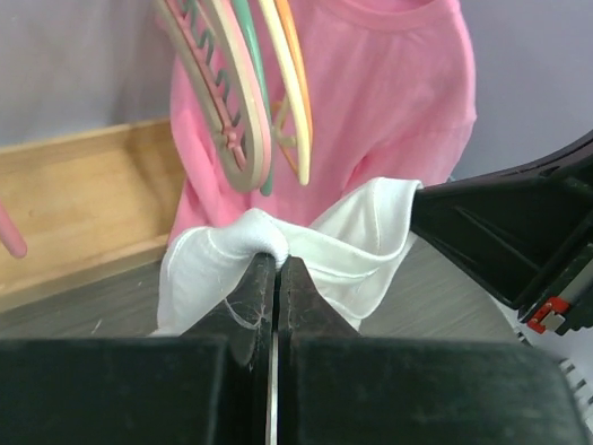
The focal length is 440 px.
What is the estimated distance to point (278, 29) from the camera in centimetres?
33.4

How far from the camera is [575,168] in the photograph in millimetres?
187

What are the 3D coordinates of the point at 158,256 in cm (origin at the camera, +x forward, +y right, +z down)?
(68.7, -21.6, 5.4)

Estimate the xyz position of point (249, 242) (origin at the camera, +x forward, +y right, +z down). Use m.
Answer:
(0.154, -0.017, 0.007)

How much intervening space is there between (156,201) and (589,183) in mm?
661

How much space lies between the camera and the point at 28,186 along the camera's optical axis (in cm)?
68.3

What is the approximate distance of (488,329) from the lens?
0.832 m

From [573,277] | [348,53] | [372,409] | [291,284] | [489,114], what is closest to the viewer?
[372,409]

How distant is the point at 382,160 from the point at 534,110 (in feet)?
1.144

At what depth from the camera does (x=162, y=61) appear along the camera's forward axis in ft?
2.412

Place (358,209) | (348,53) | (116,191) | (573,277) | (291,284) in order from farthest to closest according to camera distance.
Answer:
1. (116,191)
2. (348,53)
3. (358,209)
4. (573,277)
5. (291,284)

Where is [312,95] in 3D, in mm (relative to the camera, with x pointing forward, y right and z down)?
(573, 20, -165)

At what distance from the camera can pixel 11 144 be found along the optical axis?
722mm

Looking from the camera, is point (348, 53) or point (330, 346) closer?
point (330, 346)

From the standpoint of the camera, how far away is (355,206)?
23.3cm

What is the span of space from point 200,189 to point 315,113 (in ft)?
0.712

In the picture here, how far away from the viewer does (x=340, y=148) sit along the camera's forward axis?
2.032 ft

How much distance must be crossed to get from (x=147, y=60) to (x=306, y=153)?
48.9 cm

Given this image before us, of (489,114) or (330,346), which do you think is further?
(489,114)

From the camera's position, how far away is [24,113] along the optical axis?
0.684 m

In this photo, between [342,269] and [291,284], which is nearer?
[291,284]

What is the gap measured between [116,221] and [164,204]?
0.082 metres

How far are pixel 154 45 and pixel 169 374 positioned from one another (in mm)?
763
